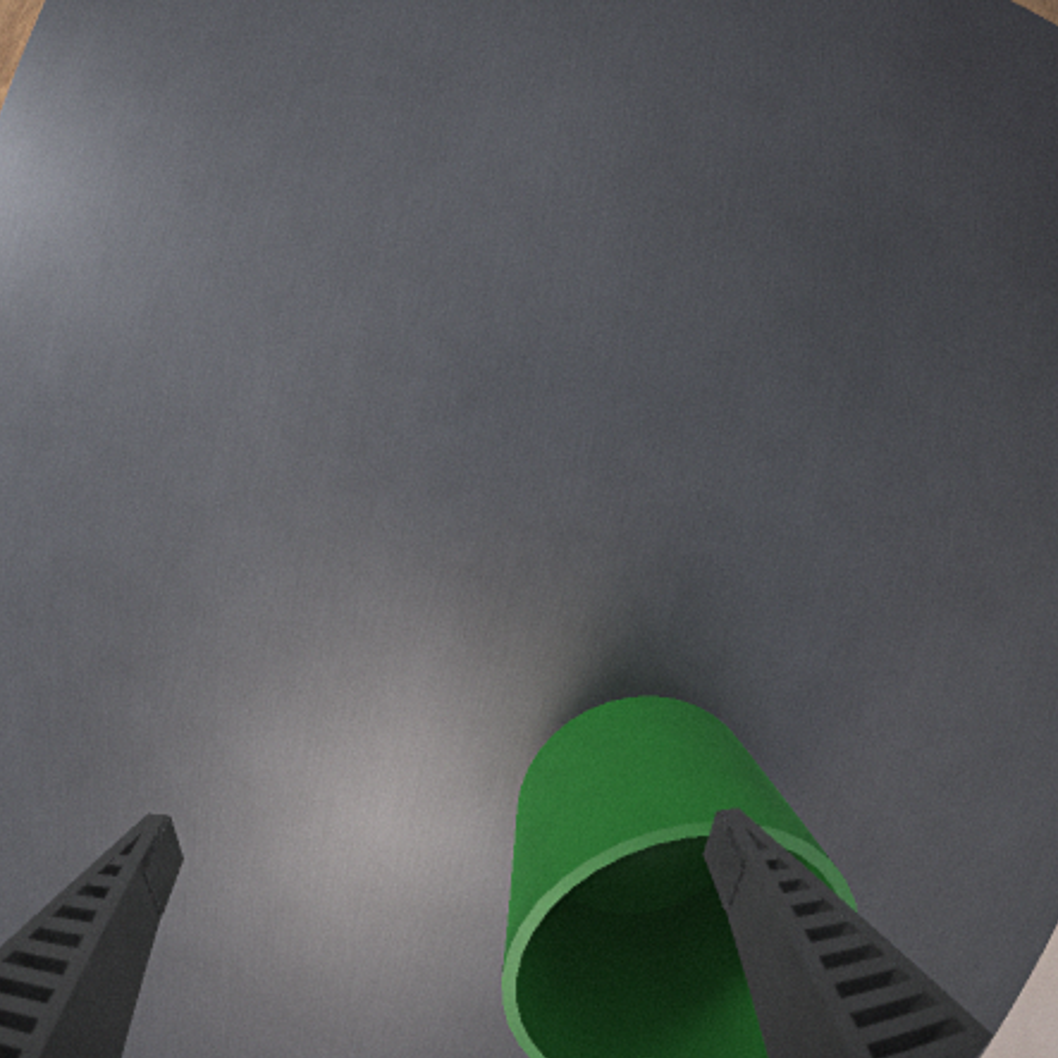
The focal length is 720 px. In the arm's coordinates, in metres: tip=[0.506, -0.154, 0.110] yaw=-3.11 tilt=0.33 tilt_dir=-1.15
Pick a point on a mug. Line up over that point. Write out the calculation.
Mug: at (643, 920)
Where the gripper would land: (485, 692)
Offset right in the image: about 0.055 m
Offset up in the image: about -0.079 m
Image right, in the arm's axes = (cos(yaw), sin(yaw)) = (cos(-3.11), sin(-3.11)) = (-1.000, -0.032)
Image up, in the arm's axes = (-sin(yaw), cos(yaw)) = (0.032, -1.000)
Move = offset right * image right + offset up * image up = 0.055 * (-1.000, -0.032) + (-0.079) * (0.032, -1.000) = (-0.058, 0.077) m
New position = tip + move = (0.506, -0.154) + (-0.058, 0.077) = (0.448, -0.077) m
Length of the move = sqrt((-0.058)^2 + 0.077^2) = 0.096 m
Already lined up (within 0.02 m)? 0.096 >= 0.02, so no
